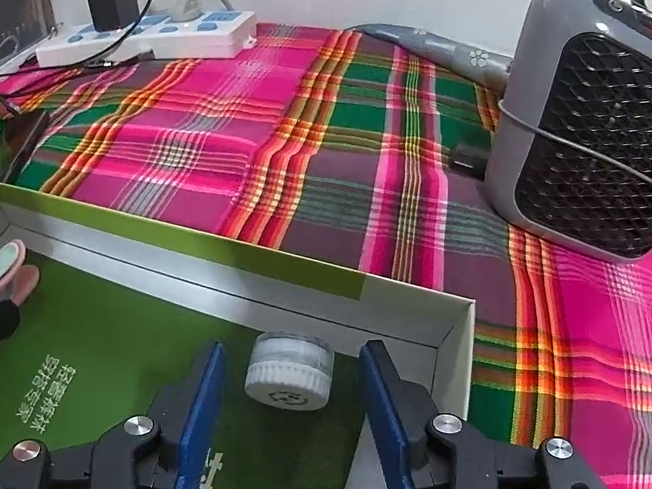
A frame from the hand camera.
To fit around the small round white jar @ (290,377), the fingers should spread 2.7 centimeters.
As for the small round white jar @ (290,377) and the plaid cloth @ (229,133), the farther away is the plaid cloth.
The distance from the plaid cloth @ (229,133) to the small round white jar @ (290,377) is 16.5 centimeters.
